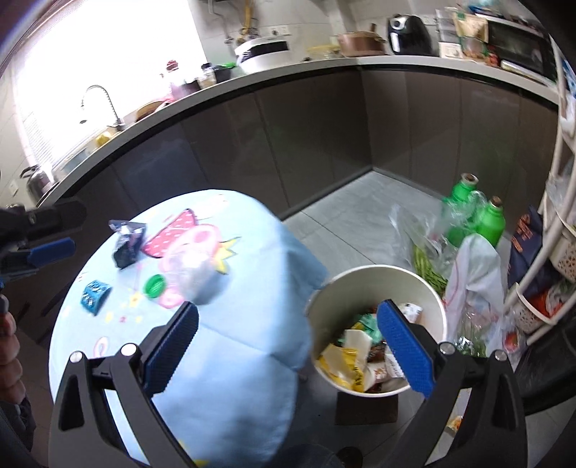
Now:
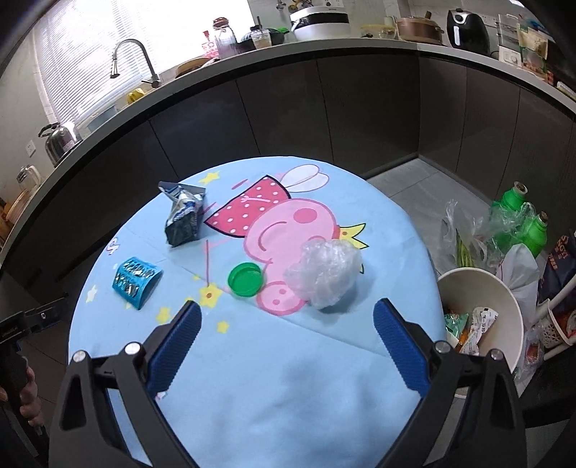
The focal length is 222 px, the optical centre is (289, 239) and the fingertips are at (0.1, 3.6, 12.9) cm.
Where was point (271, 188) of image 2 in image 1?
[187, 218]
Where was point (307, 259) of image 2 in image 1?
[174, 265]
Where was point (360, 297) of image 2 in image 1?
[220, 292]
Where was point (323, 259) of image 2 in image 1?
[183, 264]
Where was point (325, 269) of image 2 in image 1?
[184, 271]
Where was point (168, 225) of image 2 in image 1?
[114, 253]
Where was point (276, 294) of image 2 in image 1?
[170, 294]
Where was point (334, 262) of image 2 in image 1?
[190, 266]
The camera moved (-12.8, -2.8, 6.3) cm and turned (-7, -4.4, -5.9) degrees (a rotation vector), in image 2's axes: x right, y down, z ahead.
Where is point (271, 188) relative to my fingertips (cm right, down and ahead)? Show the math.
Same point in image 1: (187, 218)
Lens distortion: too large to triangulate
Estimated depth ~ 33.1 cm
Right of the camera ~ -2.7 cm
Down from the camera ~ -7.8 cm
Offset = (right, down, depth) - fingertips = (-2.7, -7.8, 33.1) - (0.1, 3.6, 12.9) = (-2.8, -11.4, 20.2) cm
Between the fingers? no
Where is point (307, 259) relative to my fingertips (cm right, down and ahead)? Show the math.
Same point in image 1: (174, 265)
Lens distortion: too large to triangulate
Estimated depth ~ 17.8 cm
Right of the camera = (x - centre x) * depth / focal length = (307 - 289) * 17.8 / 222 = 1.4 cm
Down from the camera = (y - centre y) * depth / focal length = (259 - 239) * 17.8 / 222 = 1.6 cm
Offset = (right, down, depth) - fingertips = (1.4, 1.6, 17.8) - (0.1, 3.6, 12.9) = (1.3, -2.0, 4.9) cm
Between the fingers? no
